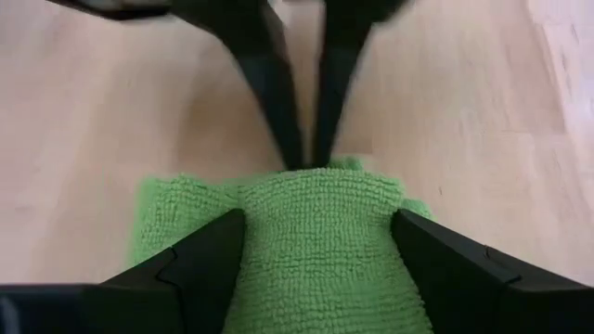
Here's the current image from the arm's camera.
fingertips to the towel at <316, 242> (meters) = 0.01
